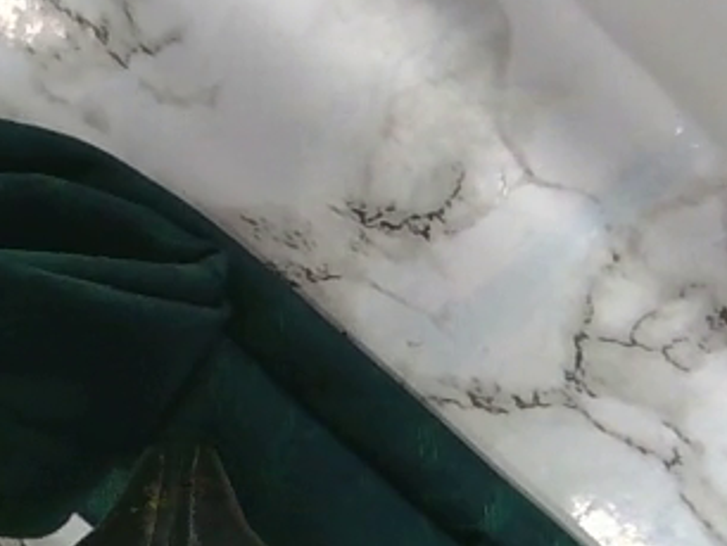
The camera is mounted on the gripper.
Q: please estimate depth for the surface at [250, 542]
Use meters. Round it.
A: Around 0.10 meters.
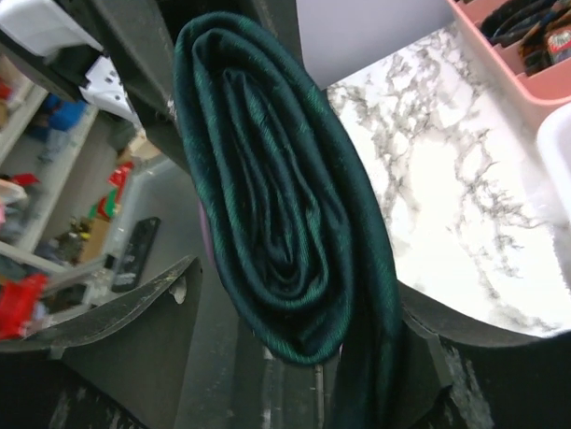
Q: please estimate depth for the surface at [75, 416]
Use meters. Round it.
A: Around 0.07 meters.
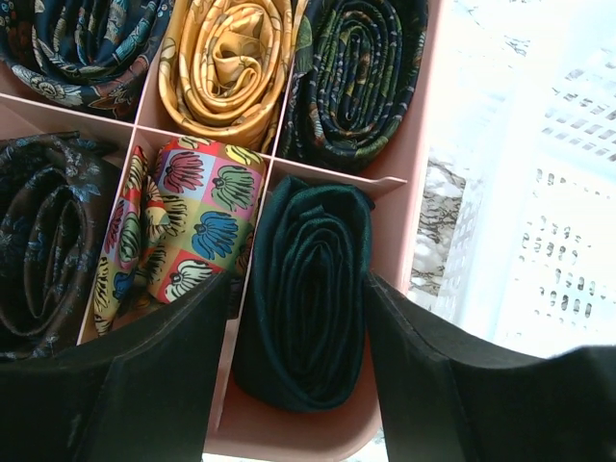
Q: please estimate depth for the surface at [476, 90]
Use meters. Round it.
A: Around 0.26 meters.
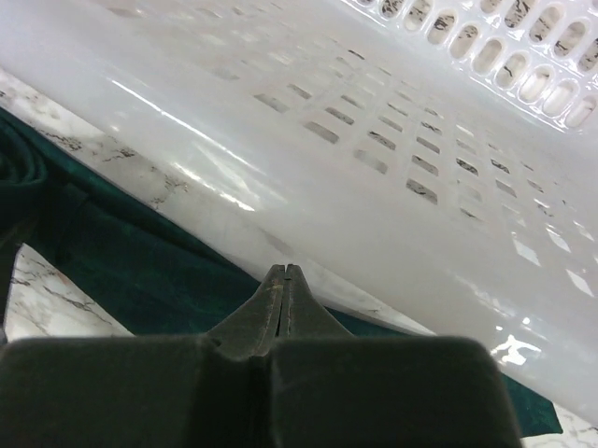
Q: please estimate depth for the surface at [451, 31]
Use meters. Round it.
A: Around 0.13 meters.
